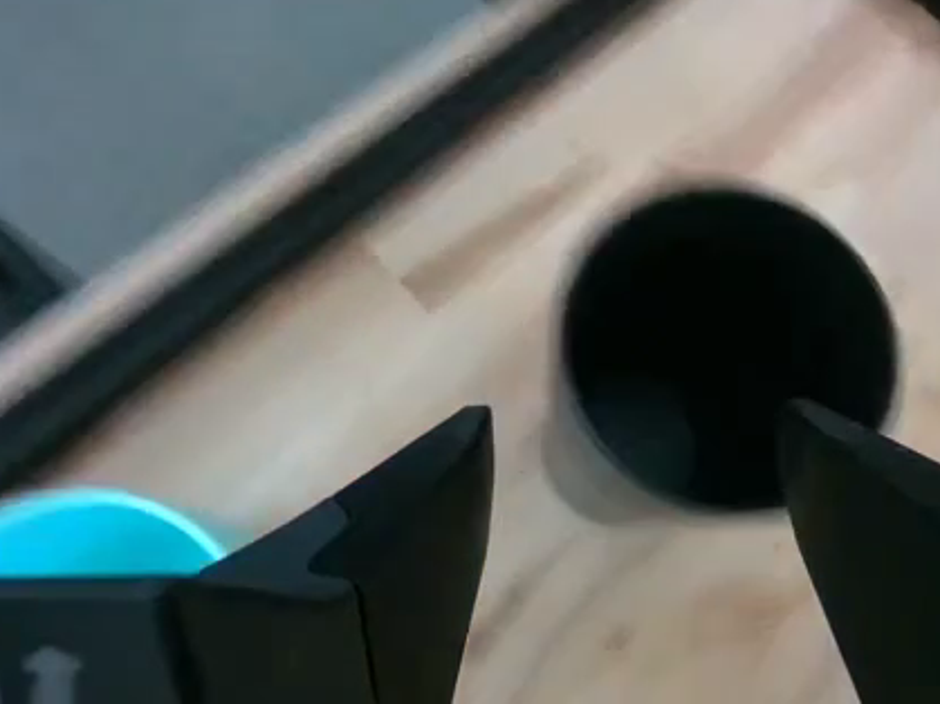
How far laterally do the gripper fingers have to travel to be aligned with the bright blue mug? Roughly is fine. Reply in plain English.
Roughly 5 inches left.

Please tell me how far I should go up or down in the gripper frame to center on the bright blue mug. Roughly is fine. Reply in plain English.
2 inches down in the wrist view.

how far away is the bright blue mug from the camera in this shot
Roughly is fine. Reply in plain English.
6 inches from the camera.

